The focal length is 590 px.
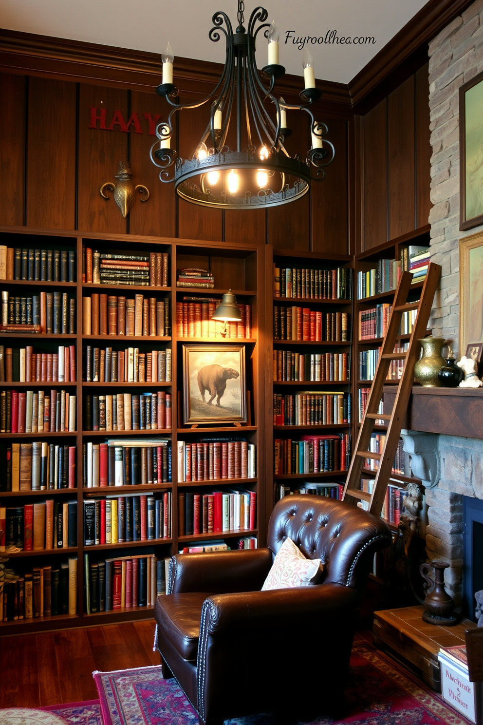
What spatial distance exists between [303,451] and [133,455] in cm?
122

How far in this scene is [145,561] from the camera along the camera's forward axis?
3.79m

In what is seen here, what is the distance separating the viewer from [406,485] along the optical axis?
374 cm

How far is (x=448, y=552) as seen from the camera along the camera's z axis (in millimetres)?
3229

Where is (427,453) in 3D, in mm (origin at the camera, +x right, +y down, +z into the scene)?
(1045, 510, 3314)

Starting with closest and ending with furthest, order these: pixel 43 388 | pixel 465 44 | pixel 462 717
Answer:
1. pixel 462 717
2. pixel 465 44
3. pixel 43 388

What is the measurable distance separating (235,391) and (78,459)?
43.9 inches

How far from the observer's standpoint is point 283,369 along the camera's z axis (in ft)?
13.8

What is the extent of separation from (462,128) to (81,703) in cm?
343

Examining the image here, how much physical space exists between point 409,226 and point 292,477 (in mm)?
1876

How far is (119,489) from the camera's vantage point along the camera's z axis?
3.73 m

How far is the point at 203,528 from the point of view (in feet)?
12.9

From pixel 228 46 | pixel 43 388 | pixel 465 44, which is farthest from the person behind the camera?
pixel 43 388

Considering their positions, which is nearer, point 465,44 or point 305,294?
point 465,44

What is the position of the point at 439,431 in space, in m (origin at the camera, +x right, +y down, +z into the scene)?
(0.99, 0.35, 2.97)

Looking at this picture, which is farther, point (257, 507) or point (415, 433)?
point (257, 507)

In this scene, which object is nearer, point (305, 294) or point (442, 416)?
point (442, 416)

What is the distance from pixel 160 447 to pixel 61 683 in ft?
4.73

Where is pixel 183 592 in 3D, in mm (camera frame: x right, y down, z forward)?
(-285, 1123, 2889)

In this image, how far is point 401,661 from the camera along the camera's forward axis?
300cm

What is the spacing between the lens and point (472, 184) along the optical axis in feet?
10.1

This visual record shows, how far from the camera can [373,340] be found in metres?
4.12

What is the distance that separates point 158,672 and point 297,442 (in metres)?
1.78
